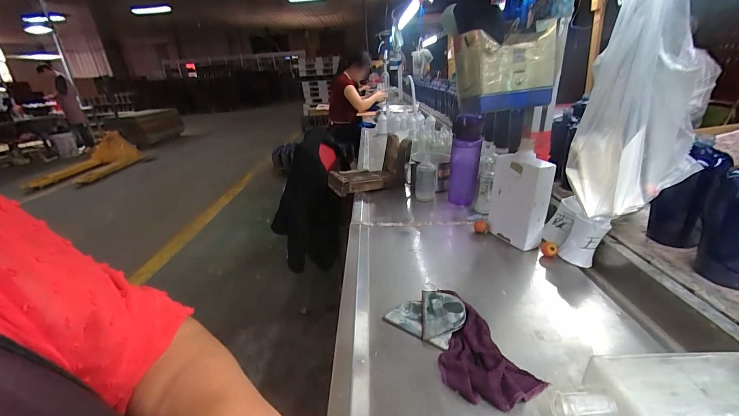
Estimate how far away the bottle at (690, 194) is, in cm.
56.5
